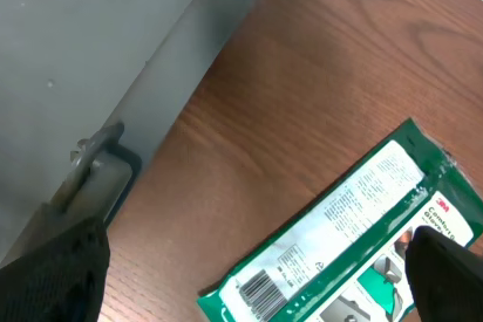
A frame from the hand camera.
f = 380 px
Where's the green packet relative to you, gripper frame, all three ways?
Answer: Right 6.7 centimeters; down 22.2 centimeters; forward 18.1 centimeters
